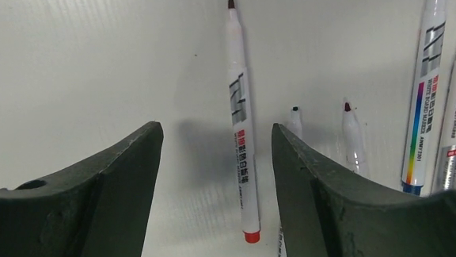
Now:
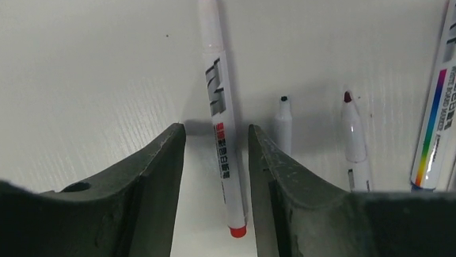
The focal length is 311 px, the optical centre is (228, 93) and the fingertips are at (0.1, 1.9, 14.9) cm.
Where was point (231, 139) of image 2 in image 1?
[250, 145]
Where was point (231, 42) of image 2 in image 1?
[250, 60]
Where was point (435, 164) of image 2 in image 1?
[421, 163]
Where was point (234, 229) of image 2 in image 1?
[249, 234]
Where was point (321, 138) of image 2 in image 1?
[325, 143]
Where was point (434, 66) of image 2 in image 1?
[414, 80]
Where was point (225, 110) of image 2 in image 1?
[246, 119]
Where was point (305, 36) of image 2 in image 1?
[312, 56]
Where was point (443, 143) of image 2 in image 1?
[426, 145]
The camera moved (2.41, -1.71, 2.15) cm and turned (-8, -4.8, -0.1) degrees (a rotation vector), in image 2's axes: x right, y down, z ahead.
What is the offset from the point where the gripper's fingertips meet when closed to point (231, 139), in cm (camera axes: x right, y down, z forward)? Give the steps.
In image 1: (250, 145)
Lens distortion: small
Without the rotation = (250, 145) rotated by (8, 4.8, 0.1) degrees = (276, 101)
Disparity in x = 276 - 231 = 45 px
Pixels from centre = 276 - 228 = 48 px
Depth = (focal length × move right - pixels from centre × move ahead) / disparity = (311 × 2.41 - 48 × 2.15) / 45 = (749.51 - 103.2) / 45 = 646.31 / 45 = 14.4 cm
Right of the camera = (x - centre x) × depth / focal length = (231 - 228) × 14.4 / 311 = 0.1 cm
Down from the camera = (y - centre y) × depth / focal length = (139 - 93) × 14.4 / 311 = 2.1 cm
From the fingertips = (right, down, depth) - fingertips = (0.1, 2.1, 14.4) - (0.1, 1.9, 14.9) = (0.0, 0.2, -0.5) cm
Between the fingers? yes
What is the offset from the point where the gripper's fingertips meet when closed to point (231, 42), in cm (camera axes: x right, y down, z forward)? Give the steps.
In image 1: (250, 60)
Lens distortion: small
Without the rotation = (250, 60) rotated by (8, 4.8, 0.1) degrees = (277, 15)
Disparity in x = 277 - 231 = 46 px
Pixels from centre = 277 - 228 = 49 px
Depth = (focal length × move right - pixels from centre × move ahead) / disparity = (311 × 2.41 - 49 × 2.15) / 46 = (749.51 - 105.35) / 46 = 644.16 / 46 = 14.0 cm
Right of the camera = (x - centre x) × depth / focal length = (231 - 228) × 14.0 / 311 = 0.1 cm
Down from the camera = (y - centre y) × depth / focal length = (42 - 93) × 14.0 / 311 = -2.3 cm
From the fingertips = (right, down, depth) - fingertips = (0.1, -2.3, 14.0) - (0.1, 1.9, 14.9) = (0.0, -4.2, -0.9) cm
Between the fingers? no
